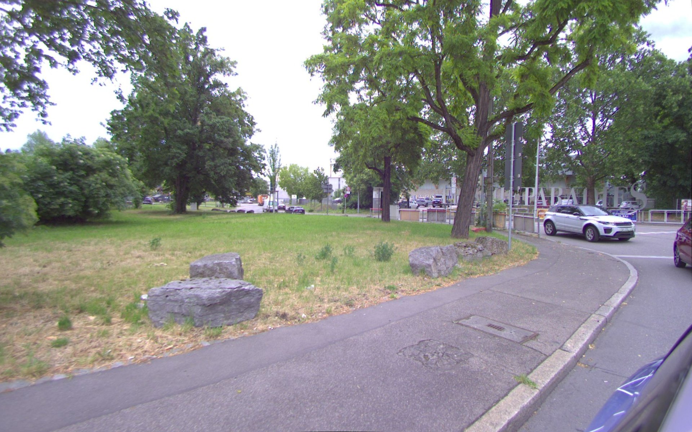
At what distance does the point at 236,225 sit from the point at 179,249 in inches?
318

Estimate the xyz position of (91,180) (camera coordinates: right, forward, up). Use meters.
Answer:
(-11.74, 16.82, 1.42)

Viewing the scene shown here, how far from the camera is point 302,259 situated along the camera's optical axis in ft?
26.0

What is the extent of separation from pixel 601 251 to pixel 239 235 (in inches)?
490

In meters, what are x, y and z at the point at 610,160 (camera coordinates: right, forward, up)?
(22.09, 29.39, 4.06)

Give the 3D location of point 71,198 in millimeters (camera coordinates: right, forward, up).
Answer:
(-12276, 16270, 602)

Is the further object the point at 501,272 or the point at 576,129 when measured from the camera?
the point at 576,129

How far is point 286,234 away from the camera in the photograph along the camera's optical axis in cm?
1303

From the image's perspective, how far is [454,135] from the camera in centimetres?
1203

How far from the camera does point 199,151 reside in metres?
26.8

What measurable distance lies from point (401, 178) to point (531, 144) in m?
21.3

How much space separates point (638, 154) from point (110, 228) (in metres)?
36.8

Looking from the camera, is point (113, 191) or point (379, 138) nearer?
point (379, 138)

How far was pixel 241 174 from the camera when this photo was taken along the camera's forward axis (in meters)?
32.0

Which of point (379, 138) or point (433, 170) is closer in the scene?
point (379, 138)

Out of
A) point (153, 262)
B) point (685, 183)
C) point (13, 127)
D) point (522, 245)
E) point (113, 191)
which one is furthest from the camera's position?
point (685, 183)

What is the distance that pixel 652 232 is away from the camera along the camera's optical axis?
60.5 feet

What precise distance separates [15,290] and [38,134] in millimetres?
59074

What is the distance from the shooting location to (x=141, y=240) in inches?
419

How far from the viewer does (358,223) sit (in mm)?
20100

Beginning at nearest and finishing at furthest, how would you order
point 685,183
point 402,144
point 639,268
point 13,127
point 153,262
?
1. point 153,262
2. point 639,268
3. point 13,127
4. point 402,144
5. point 685,183

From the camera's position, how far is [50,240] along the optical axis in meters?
10.1

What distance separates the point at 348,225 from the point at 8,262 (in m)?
13.1
